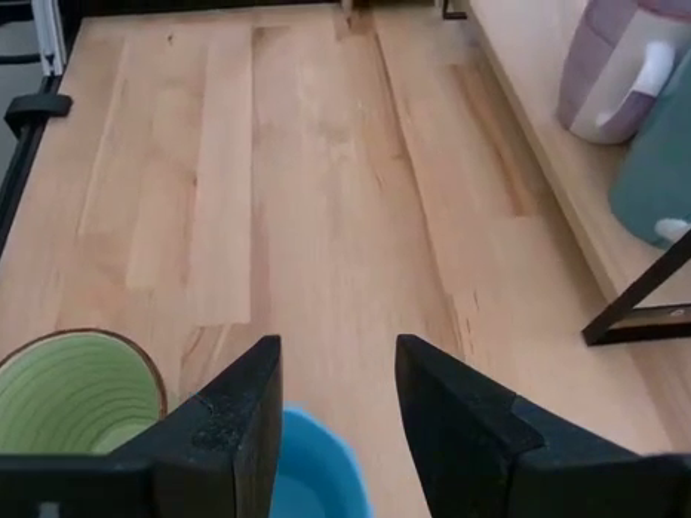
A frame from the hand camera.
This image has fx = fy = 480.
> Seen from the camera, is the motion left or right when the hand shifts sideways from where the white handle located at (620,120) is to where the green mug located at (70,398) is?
left
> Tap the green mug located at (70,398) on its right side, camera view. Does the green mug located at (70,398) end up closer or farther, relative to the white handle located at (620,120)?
farther
